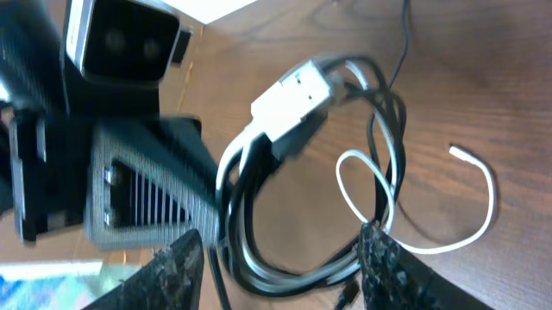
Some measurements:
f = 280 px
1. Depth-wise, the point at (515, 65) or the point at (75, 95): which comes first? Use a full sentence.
The nearer to the camera, of the point at (515, 65) and the point at (75, 95), is the point at (75, 95).
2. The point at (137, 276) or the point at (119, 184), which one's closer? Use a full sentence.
Between the point at (137, 276) and the point at (119, 184), the nearer to the camera turns out to be the point at (137, 276).
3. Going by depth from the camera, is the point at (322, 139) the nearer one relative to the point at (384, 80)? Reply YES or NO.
NO.
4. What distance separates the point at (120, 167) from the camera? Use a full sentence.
From where the picture was taken, the point at (120, 167) is about 0.127 meters away.
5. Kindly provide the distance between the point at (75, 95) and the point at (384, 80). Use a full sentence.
The straight-line distance between the point at (75, 95) and the point at (384, 80) is 0.314 meters.
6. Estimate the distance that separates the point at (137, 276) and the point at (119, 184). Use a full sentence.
Measured point to point, the point at (137, 276) and the point at (119, 184) are 0.078 meters apart.
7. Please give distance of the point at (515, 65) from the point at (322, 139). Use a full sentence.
The real-world distance between the point at (515, 65) and the point at (322, 139) is approximately 0.233 meters.
